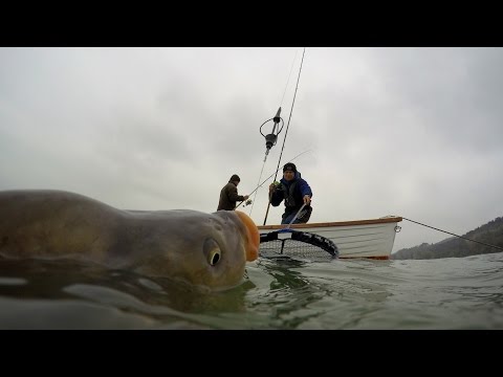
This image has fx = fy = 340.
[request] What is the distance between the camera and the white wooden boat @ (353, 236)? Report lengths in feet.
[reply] 16.1 ft
